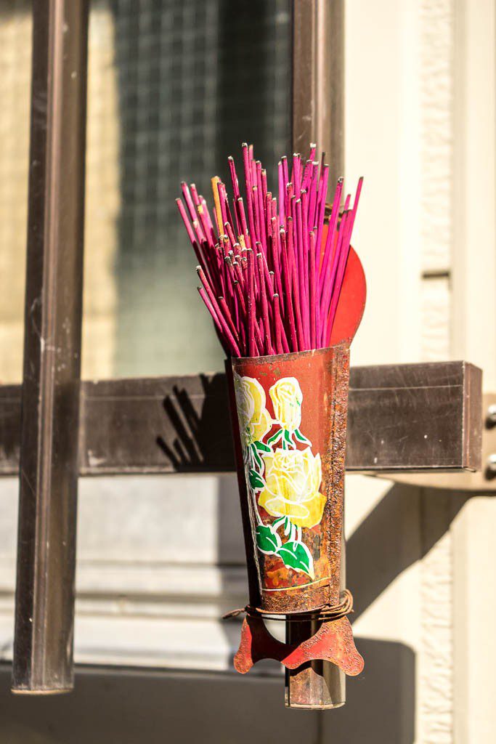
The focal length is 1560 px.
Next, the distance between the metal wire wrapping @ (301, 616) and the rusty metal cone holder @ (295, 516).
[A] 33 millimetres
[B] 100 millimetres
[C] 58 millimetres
[C] 58 millimetres
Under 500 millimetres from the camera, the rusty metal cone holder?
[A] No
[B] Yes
[A] No
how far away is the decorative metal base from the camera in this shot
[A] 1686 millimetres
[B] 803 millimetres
[B] 803 millimetres
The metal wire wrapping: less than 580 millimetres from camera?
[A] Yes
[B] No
[B] No
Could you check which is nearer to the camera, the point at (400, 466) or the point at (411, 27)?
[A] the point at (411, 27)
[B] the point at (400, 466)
[B] the point at (400, 466)
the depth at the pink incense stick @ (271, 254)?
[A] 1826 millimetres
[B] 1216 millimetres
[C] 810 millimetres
[C] 810 millimetres
